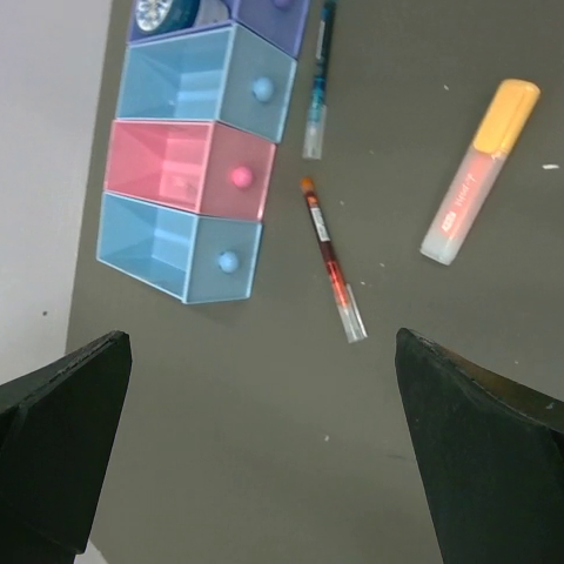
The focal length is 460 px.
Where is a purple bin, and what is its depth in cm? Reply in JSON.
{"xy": [279, 20], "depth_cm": 37.9}
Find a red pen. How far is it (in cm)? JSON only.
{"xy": [354, 328], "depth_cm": 35.3}
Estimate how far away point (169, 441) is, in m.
0.515
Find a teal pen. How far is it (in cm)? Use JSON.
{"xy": [317, 111], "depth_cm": 38.1}
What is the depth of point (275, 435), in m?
0.410
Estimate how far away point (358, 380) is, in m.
0.354
